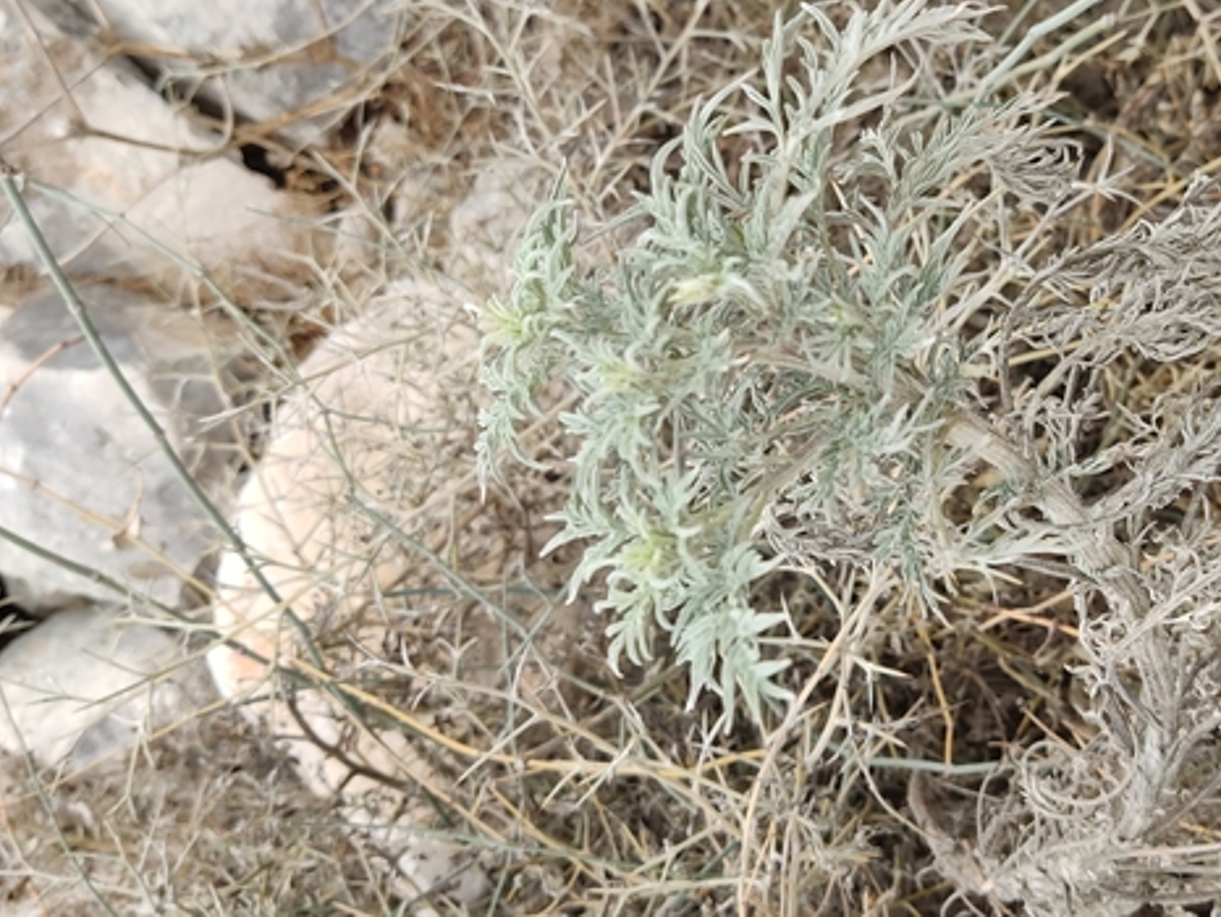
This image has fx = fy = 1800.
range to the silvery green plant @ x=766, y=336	57.1 centimetres
